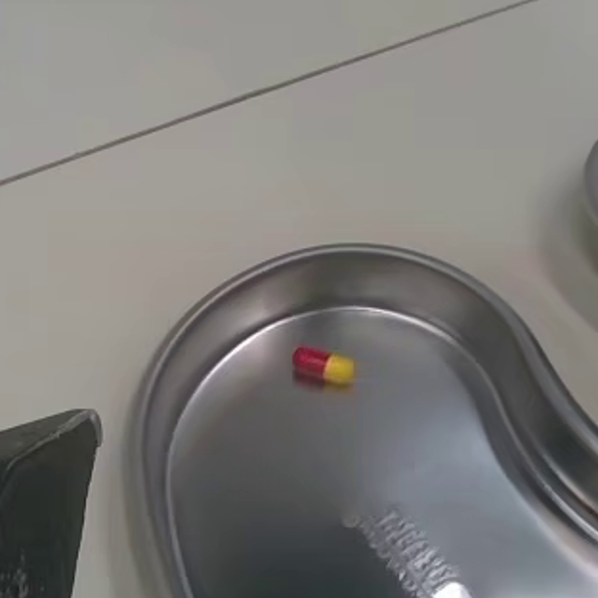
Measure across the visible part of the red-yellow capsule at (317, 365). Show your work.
Physical size ≈ 1.8 cm
Endpoints: (292, 359), (353, 374)
Apparent size = sqrt((353 - 292)^2 + (374 - 359)^2) = 63 px
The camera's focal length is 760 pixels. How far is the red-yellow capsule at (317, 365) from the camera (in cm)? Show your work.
Distance from the camera = focal length * physical size / apparent size = 760 * 1.8 / 63 = 21.7 cm
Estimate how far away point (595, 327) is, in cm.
23.0
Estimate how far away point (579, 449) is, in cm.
18.4
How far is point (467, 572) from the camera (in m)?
0.19
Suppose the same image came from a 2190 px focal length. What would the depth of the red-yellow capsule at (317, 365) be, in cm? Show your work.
Distance from the camera = focal length * physical size / apparent size = 2190 * 1.8 / 63 = 62.6 cm
